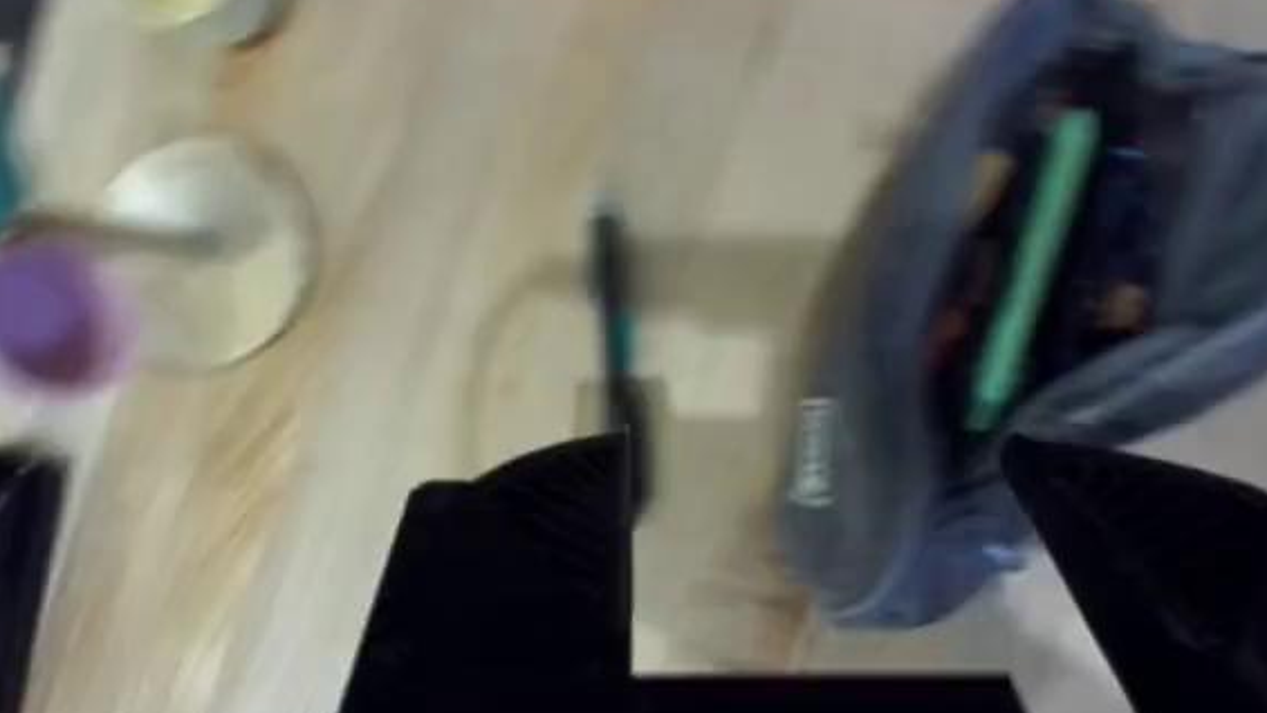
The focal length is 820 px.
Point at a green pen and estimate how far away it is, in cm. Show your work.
Pixel: (1041, 249)
Endpoints: (979, 432), (1084, 110)
Size in the image = √((1084 − 979)² + (432 − 110)²) = 339 px
Actual size ≈ 11.2 cm
Depth = focal length × actual size ÷ size in the image = 820 × 11.2 ÷ 339 = 27.1 cm
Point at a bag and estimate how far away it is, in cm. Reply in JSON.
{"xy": [1180, 245], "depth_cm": 26.7}
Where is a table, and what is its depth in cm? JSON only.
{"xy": [375, 449], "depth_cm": 35.5}
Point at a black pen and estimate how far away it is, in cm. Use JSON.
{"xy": [615, 346], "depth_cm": 33.1}
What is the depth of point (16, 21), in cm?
37.5
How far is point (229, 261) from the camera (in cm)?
35.5
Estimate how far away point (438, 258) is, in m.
0.347
